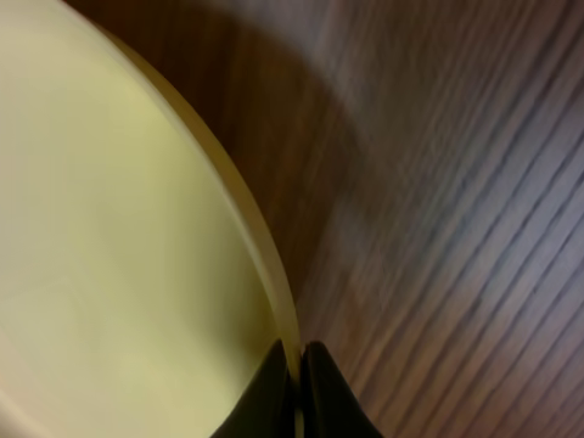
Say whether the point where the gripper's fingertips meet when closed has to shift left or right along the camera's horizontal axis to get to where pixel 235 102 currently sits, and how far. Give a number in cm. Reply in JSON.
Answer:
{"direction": "left", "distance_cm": 2.1}

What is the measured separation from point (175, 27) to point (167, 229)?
69 mm

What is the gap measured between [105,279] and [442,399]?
0.507 ft

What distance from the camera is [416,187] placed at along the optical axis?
0.14 meters

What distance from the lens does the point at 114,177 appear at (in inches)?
4.60

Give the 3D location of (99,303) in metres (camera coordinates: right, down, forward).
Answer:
(-0.064, 0.028, 0.131)

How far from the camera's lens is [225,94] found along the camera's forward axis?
0.14 metres

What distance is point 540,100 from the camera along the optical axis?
0.13 meters

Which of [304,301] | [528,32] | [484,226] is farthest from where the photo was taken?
[304,301]

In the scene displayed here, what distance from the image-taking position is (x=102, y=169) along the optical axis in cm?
11.8

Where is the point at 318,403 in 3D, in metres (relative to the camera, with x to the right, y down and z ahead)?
(0.004, 0.030, 0.063)

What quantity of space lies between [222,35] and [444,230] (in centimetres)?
10.5

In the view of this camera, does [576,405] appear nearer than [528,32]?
No

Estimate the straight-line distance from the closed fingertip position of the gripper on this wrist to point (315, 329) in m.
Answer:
0.08

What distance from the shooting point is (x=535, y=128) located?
0.426 ft

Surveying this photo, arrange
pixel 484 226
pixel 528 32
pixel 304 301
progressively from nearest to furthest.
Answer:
pixel 528 32, pixel 484 226, pixel 304 301

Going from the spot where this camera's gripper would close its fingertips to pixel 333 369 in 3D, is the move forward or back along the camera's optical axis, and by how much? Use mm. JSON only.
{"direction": "back", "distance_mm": 19}

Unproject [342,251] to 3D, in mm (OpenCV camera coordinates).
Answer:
(20, 13, 156)

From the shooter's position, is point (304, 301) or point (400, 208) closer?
point (400, 208)

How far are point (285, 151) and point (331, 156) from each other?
0.055ft

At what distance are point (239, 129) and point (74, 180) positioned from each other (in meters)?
0.06

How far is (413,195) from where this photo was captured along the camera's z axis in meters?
0.14

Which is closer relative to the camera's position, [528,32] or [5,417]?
[528,32]

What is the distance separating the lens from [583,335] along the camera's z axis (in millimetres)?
159

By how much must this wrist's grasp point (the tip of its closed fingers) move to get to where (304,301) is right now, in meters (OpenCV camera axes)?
(0.004, 0.000, 0.073)

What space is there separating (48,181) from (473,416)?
20.3 cm

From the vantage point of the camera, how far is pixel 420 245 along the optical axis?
15.1 centimetres
